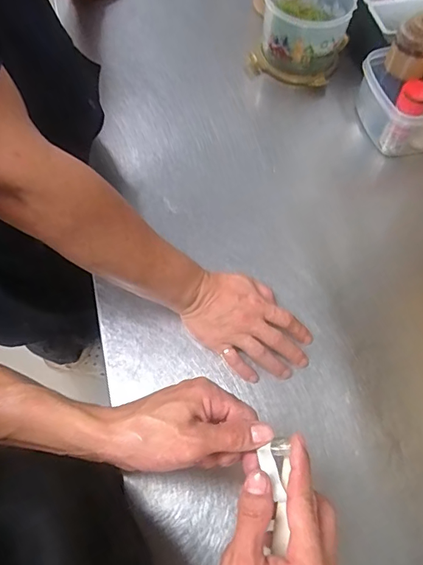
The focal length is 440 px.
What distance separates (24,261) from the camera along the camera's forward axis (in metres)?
0.637

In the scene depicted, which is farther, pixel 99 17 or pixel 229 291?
pixel 99 17

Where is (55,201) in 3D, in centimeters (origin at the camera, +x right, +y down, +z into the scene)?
(-13.1, -6.7, 37.8)

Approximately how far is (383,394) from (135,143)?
52.0 cm

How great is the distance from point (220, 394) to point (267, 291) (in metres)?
0.239

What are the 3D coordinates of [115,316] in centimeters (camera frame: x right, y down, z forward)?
(-12.5, 4.6, 57.4)

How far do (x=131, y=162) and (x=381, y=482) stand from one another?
56.1 centimetres

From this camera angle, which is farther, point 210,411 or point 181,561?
point 181,561

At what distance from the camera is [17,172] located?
352 mm

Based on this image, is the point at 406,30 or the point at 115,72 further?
the point at 115,72

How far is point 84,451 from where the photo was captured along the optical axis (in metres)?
0.318

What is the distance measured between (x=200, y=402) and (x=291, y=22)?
657 mm

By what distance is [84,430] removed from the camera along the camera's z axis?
1.039 ft

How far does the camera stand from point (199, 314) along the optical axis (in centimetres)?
54.2

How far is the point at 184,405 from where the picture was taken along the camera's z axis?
326 millimetres

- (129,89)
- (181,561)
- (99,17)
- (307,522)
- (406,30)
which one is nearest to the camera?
(307,522)

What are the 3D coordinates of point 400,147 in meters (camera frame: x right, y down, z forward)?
(0.299, -0.213, 0.703)

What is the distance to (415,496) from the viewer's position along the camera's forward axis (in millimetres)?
481

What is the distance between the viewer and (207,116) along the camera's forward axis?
0.789 m

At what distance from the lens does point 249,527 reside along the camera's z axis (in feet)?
0.950

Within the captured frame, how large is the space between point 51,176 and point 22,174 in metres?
0.022

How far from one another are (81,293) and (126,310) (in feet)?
0.454

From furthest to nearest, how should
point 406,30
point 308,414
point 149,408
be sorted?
point 406,30 > point 308,414 > point 149,408
